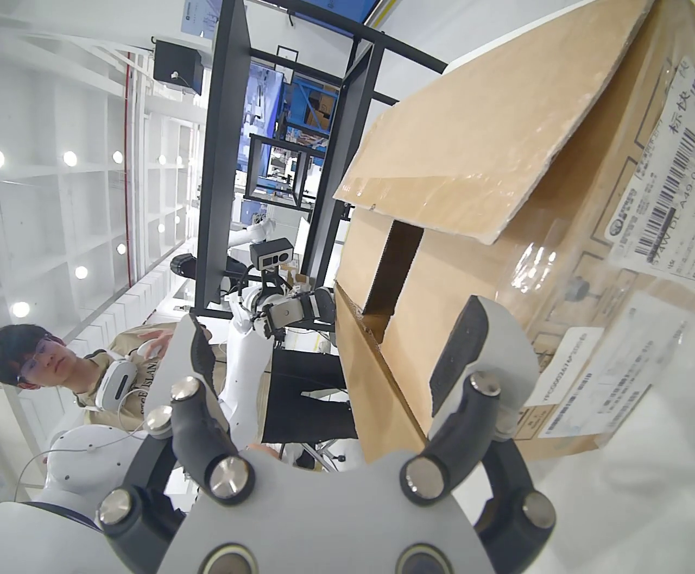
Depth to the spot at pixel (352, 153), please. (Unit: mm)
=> 673 millimetres
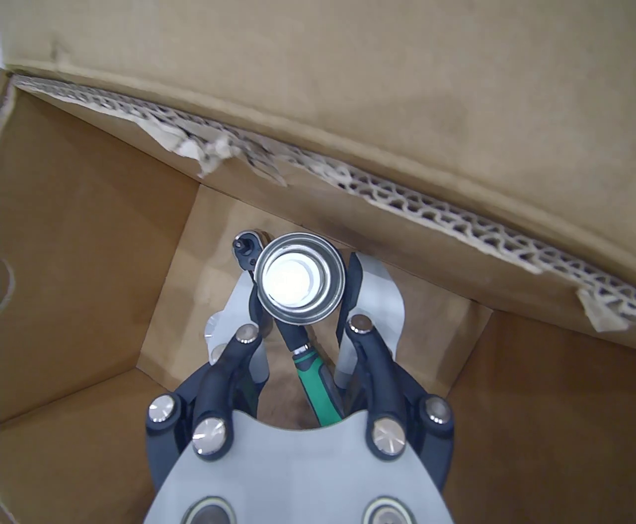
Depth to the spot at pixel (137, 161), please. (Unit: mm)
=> 167 millimetres
